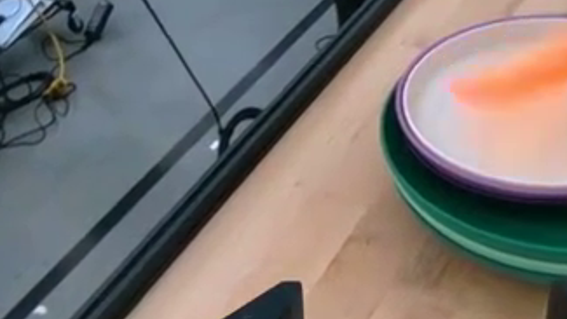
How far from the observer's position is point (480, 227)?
0.974 feet

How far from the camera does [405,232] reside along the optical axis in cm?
37.6

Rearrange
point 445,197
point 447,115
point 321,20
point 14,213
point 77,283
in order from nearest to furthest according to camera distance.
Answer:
point 445,197 < point 447,115 < point 77,283 < point 14,213 < point 321,20

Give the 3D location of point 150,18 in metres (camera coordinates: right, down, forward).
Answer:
(-0.622, -0.675, 2.947)

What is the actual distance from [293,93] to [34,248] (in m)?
1.655

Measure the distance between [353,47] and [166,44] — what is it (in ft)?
7.435

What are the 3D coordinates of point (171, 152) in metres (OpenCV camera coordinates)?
(-0.382, -0.019, 2.092)

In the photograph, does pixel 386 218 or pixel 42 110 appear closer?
pixel 386 218

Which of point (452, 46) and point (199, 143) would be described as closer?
point (452, 46)

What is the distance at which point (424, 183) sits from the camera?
1.078 ft

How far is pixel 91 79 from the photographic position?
8.722 ft

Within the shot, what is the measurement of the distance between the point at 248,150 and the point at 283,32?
6.866 ft

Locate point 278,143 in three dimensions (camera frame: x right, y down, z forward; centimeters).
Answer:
(-0.2, -1.2, 48.8)

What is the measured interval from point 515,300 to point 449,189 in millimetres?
77

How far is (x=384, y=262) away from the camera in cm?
36.3

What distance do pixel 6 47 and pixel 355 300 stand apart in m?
2.783

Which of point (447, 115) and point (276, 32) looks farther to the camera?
point (276, 32)

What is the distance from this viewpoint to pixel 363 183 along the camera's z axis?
1.387ft

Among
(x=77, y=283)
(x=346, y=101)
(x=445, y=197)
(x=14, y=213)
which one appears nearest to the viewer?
(x=445, y=197)

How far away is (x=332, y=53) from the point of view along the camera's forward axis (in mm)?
546

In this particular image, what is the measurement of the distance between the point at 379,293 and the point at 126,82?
2350 mm

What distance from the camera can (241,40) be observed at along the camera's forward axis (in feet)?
8.324

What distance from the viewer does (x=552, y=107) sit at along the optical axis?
0.364 m
